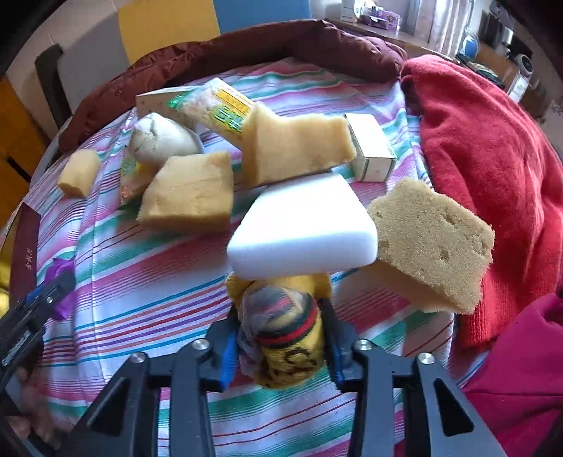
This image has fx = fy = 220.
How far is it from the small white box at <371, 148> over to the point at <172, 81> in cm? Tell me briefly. Looks like 37.9 cm.
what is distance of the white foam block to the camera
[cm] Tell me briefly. About 7.7 cm from the camera.
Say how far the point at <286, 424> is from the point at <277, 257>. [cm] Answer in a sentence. It's about 11.0 cm.
